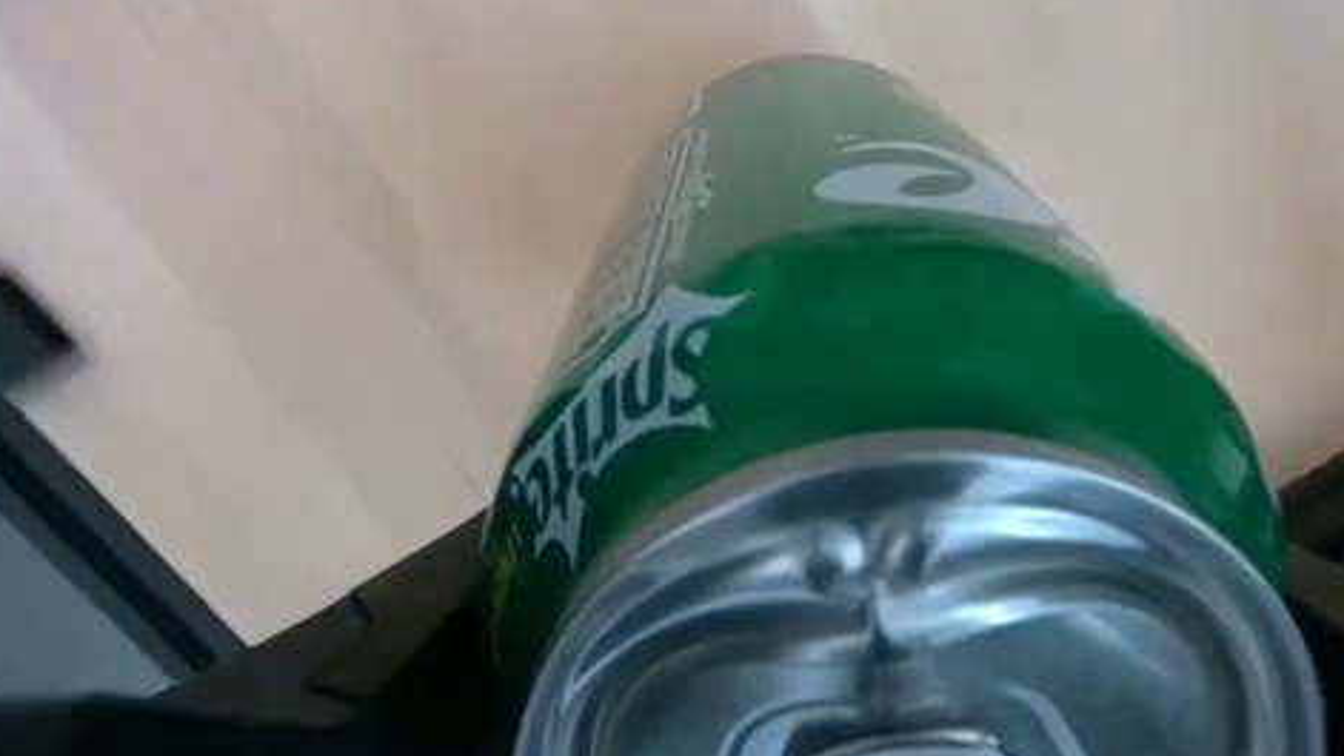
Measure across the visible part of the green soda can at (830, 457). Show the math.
Real size: about 5.6 cm
Edges: (509, 457), (1256, 457)
Size in pixels = 1256 - 509 = 747 px
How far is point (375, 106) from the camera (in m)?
0.184
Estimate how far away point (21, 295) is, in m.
0.183
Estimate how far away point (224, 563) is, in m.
0.210
